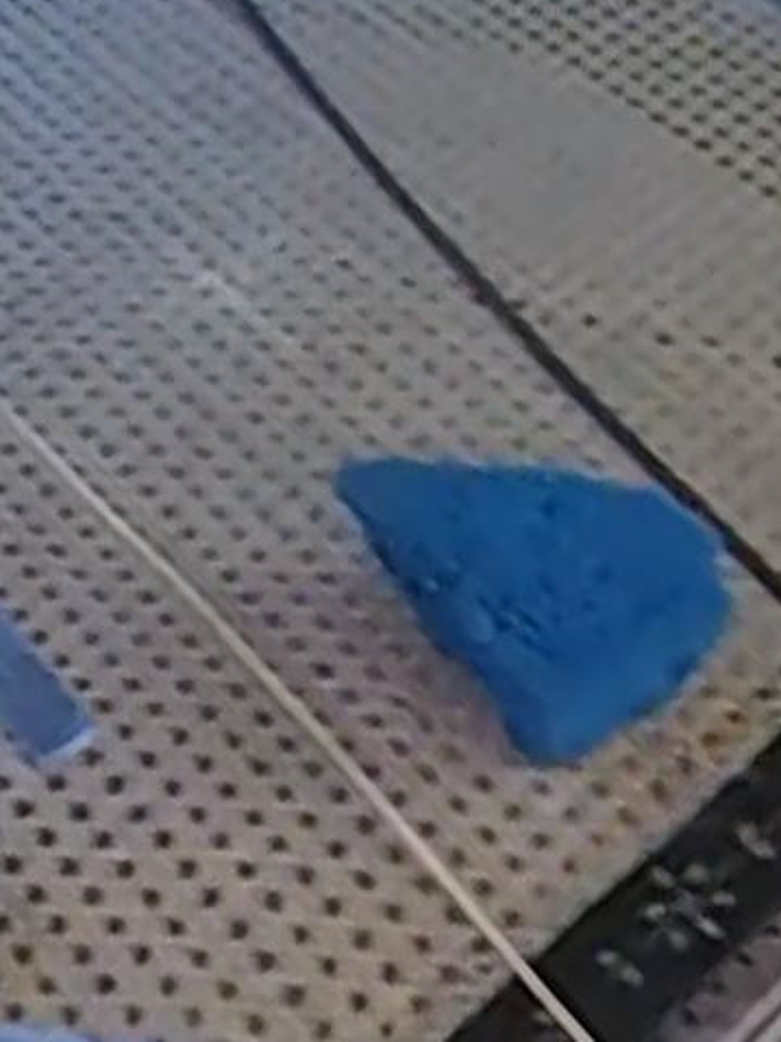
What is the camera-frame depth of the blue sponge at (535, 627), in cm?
56.6
